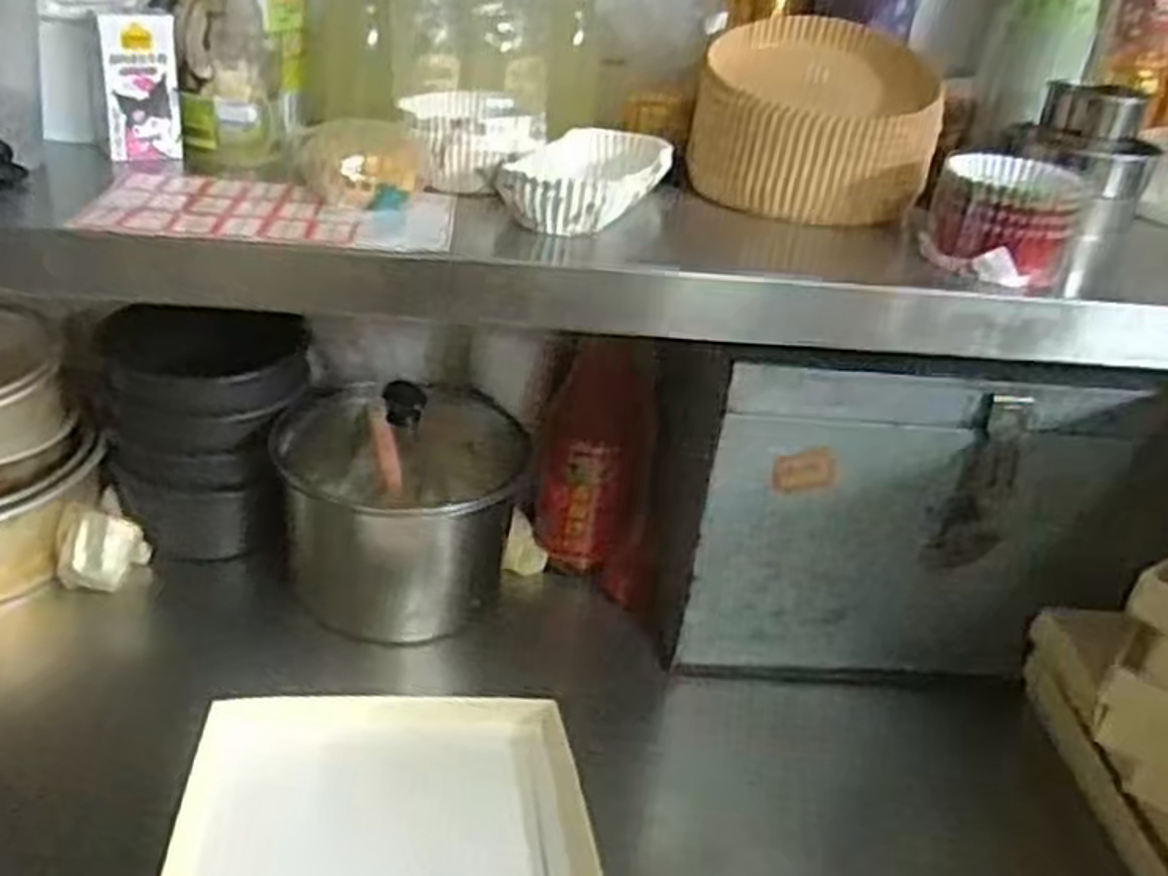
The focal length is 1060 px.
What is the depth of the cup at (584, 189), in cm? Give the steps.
Edges: (514, 218), (668, 141)
Physical size: about 10.6 cm
Size in the image = sqrt((668 - 514)^2 + (218 - 141)^2) = 172 px
Distance = focal length * physical size / size in the image = 1060 * 10.6 / 172 = 65.3 cm
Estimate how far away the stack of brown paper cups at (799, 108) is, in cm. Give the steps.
Edges: (691, 120), (944, 120)
Physical size: about 16.2 cm
Size in the image = 944 - 691 = 253 px
Distance = focal length * physical size / size in the image = 1060 * 16.2 / 253 = 67.9 cm
